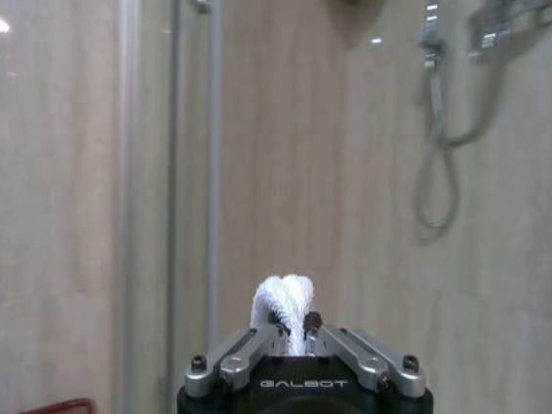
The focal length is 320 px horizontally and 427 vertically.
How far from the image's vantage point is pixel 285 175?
1.15 metres

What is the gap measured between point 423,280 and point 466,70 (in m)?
0.48

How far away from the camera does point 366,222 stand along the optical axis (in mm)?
1137

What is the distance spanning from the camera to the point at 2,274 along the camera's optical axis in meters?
0.68

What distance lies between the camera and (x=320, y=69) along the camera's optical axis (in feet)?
4.09

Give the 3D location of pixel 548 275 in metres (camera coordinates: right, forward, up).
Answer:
(0.648, 0.739, -0.122)

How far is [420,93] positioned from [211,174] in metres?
0.78

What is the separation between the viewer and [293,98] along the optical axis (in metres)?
1.17

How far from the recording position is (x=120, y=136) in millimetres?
789

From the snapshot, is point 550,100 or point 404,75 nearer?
point 550,100

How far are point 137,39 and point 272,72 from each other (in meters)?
0.46

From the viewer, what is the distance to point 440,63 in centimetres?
95.9

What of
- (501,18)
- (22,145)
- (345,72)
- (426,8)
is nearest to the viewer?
(22,145)

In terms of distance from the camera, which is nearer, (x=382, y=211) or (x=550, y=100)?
(x=550, y=100)

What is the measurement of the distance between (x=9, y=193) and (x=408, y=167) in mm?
1071

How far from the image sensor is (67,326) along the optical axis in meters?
0.75

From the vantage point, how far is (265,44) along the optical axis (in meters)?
1.10

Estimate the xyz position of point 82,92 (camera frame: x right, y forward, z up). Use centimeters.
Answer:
(-47.0, 77.0, 20.8)

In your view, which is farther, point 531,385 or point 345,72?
point 345,72

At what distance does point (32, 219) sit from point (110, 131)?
0.23 metres

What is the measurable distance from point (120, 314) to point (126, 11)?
0.57m

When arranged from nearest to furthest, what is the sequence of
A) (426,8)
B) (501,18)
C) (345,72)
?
1. (501,18)
2. (426,8)
3. (345,72)

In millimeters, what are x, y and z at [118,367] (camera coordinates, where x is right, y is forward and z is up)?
(-387, 764, -296)
